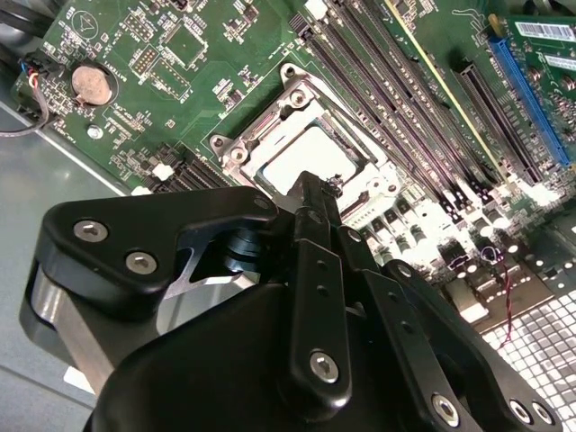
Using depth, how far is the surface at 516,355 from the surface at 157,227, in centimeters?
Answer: approx. 24 cm
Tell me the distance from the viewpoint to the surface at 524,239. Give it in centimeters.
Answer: approx. 24 cm
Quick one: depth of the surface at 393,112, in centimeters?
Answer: approx. 19 cm
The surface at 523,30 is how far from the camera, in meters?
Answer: approx. 0.15 m
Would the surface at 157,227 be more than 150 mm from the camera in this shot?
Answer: nope
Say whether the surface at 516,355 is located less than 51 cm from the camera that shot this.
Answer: yep
